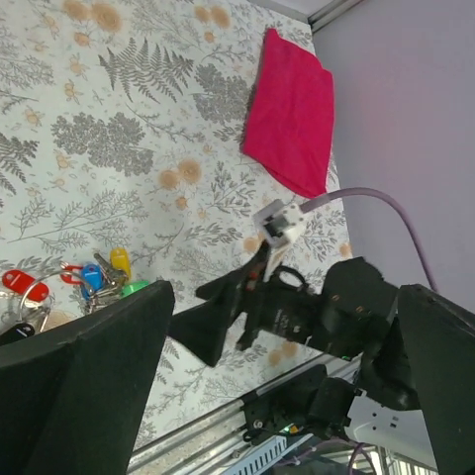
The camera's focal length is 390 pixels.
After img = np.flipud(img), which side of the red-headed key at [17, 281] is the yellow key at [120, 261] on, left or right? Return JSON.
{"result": "right"}
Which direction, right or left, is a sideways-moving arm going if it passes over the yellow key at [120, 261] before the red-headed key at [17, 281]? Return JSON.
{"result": "left"}
